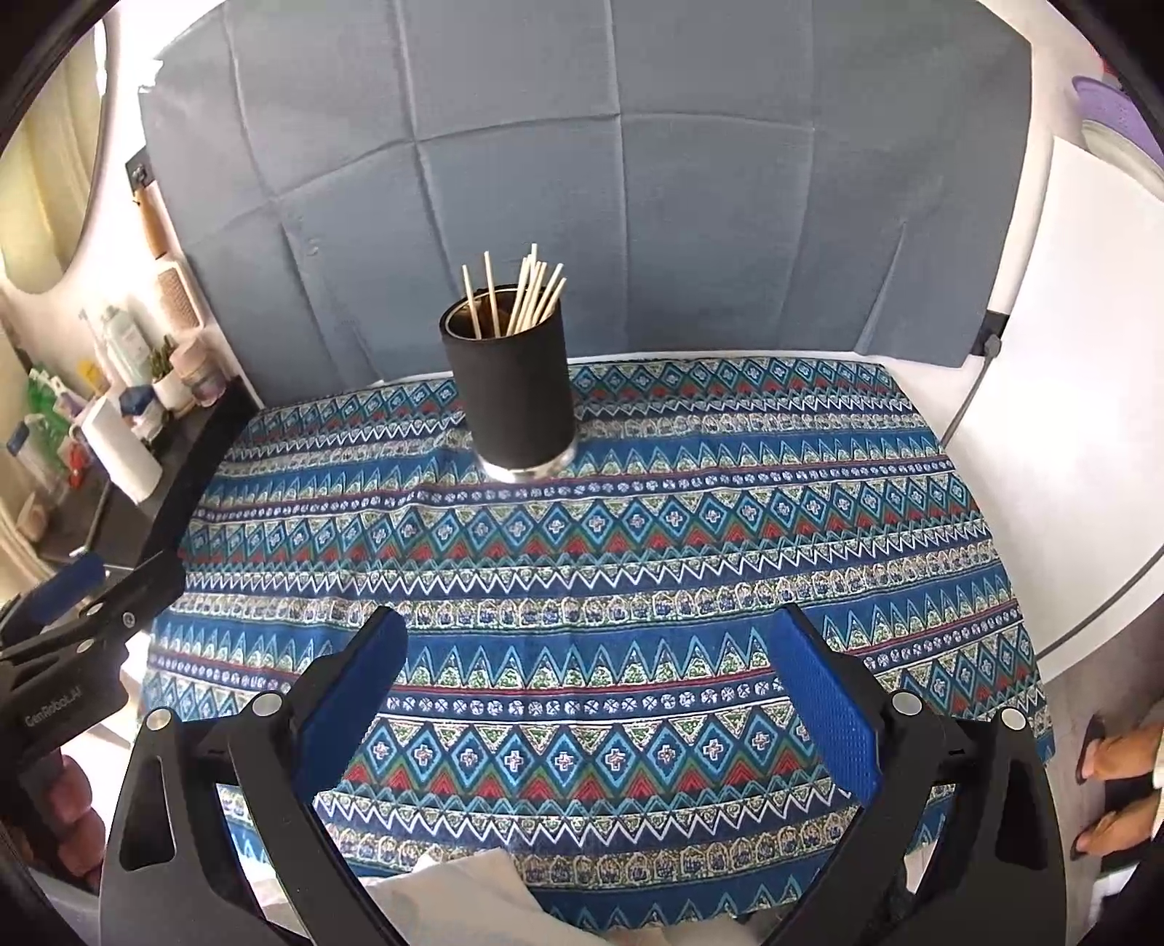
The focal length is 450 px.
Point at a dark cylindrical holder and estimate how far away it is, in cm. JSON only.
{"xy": [511, 379], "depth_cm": 36.7}
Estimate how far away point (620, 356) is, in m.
0.57
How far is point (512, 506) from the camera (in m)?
0.43
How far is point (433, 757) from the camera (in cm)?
28.4
